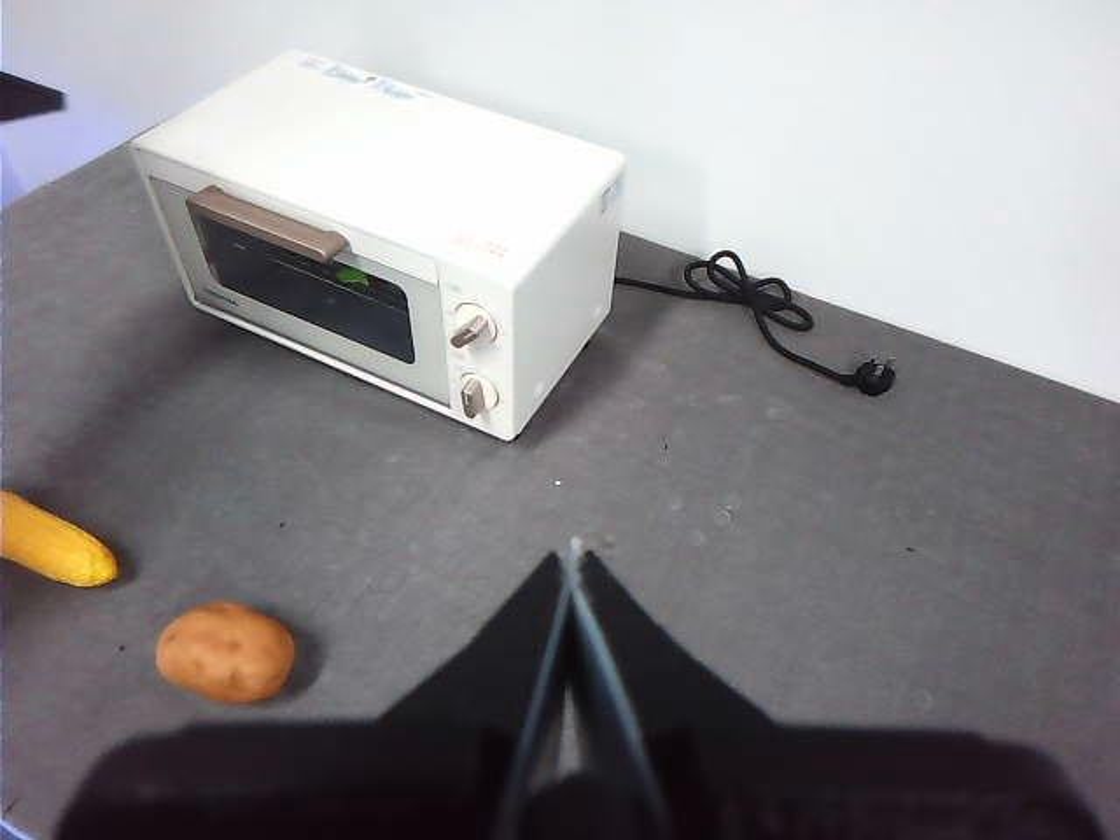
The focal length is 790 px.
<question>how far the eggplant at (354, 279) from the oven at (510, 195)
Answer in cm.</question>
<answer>14.3 cm</answer>
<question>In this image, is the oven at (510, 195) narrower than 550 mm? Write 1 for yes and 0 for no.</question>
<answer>1</answer>
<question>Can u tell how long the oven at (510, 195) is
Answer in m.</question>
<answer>0.423 m</answer>
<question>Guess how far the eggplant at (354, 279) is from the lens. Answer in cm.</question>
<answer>63.9 cm</answer>
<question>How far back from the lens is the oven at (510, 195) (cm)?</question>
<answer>63.1 cm</answer>
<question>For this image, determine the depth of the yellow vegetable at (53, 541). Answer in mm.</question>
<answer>582 mm</answer>
